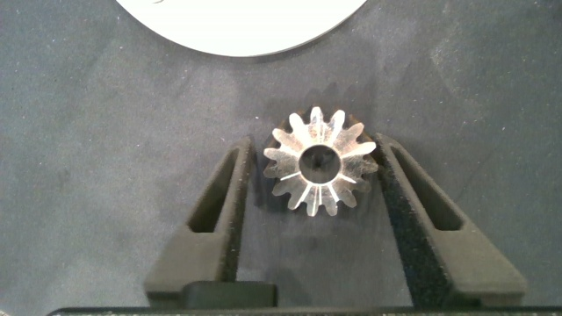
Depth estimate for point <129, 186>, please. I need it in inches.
Its depth is about 5.7 in.

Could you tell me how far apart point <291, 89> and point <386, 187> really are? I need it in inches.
Roughly 2.2 in.

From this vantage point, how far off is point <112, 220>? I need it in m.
0.151 m from the camera.

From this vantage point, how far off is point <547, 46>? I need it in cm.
Its depth is about 10.9 cm.

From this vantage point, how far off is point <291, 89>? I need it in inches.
Estimated at 4.8 in.

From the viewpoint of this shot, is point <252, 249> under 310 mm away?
Yes

